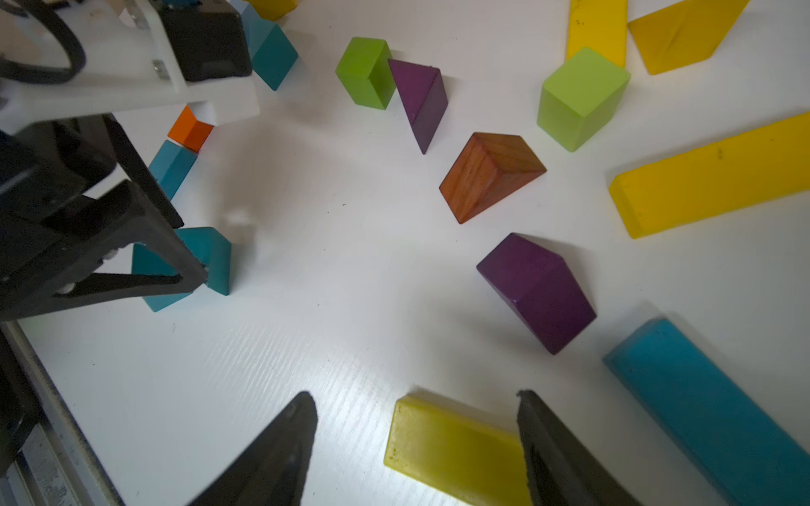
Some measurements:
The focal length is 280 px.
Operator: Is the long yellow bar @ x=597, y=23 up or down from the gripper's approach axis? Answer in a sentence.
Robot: In the gripper's own frame, pointing straight at the long yellow bar @ x=597, y=23 requires the gripper to move up.
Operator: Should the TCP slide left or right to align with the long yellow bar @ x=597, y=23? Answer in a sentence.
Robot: Compared with the jaws, the long yellow bar @ x=597, y=23 is off to the right.
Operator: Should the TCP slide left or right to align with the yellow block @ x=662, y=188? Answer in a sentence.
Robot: Compared with the jaws, the yellow block @ x=662, y=188 is off to the right.
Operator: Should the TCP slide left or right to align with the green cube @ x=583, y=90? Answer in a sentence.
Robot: Compared with the jaws, the green cube @ x=583, y=90 is off to the right.
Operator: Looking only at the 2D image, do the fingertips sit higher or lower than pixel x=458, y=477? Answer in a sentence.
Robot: The fingertips are higher in the 2D image.
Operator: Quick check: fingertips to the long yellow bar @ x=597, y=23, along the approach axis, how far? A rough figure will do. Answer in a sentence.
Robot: The axial distance from the jaws to the long yellow bar @ x=597, y=23 is 15 centimetres.
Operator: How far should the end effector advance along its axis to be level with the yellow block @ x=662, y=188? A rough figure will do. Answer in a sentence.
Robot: In the gripper's forward direction, the gap from the tips to the yellow block @ x=662, y=188 measures 7 centimetres.
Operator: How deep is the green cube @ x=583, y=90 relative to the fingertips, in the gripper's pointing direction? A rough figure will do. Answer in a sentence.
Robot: Projected onto the approach axis, the distance from the fingertips to the green cube @ x=583, y=90 comes to 10 centimetres.
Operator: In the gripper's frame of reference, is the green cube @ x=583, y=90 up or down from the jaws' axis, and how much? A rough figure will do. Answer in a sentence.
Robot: The up/down move of the end effector in its own frame that lines it up with the green cube @ x=583, y=90 is 9 centimetres up.
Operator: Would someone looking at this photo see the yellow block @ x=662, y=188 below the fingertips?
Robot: No.
